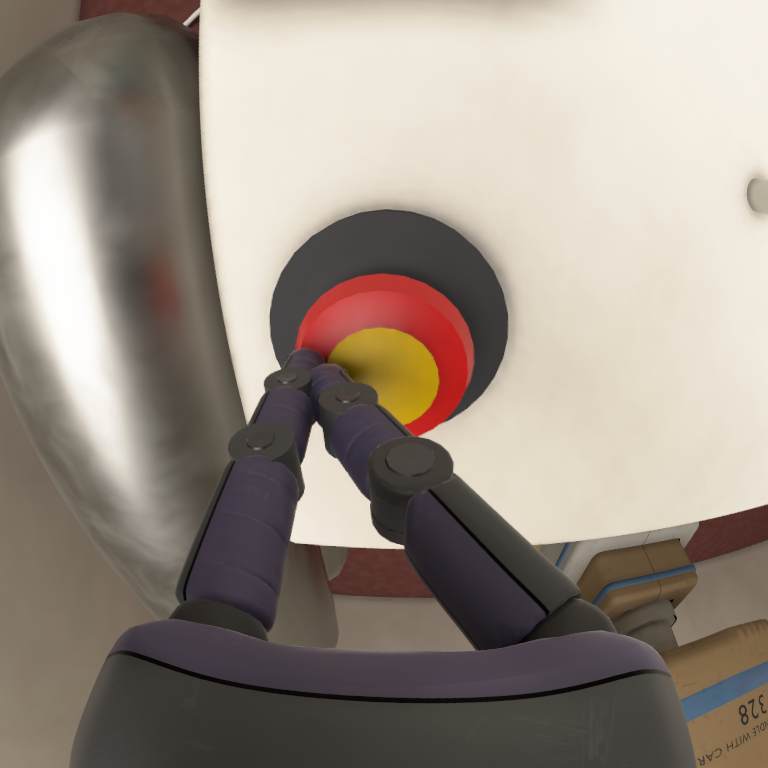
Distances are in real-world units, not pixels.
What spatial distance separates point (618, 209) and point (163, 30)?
288mm

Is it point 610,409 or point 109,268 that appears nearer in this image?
point 109,268

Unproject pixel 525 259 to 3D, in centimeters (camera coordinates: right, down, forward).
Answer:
(7.1, -6.2, 17.7)

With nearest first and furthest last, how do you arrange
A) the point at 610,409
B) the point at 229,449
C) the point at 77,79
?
1. the point at 229,449
2. the point at 77,79
3. the point at 610,409

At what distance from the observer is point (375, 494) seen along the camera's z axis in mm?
81

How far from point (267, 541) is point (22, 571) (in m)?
1.11

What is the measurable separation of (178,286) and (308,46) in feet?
0.49

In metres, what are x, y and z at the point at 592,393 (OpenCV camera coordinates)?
(0.127, 0.006, 0.212)

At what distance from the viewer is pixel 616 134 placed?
139mm

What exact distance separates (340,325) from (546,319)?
11.6 cm

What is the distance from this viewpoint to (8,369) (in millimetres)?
178

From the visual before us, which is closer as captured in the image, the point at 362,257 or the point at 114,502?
the point at 362,257

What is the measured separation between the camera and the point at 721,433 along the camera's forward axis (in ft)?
0.73

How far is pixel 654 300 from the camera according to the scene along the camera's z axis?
7.07 inches

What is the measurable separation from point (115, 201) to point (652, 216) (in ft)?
0.94

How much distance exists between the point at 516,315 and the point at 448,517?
0.490ft

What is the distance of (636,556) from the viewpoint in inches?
18.64

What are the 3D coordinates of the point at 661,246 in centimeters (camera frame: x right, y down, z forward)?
(15.2, -7.6, 16.4)

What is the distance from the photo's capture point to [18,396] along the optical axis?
0.19 meters

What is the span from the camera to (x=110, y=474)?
0.22m

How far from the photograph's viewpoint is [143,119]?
0.14 m

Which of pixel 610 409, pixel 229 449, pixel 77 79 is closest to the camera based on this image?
pixel 229 449
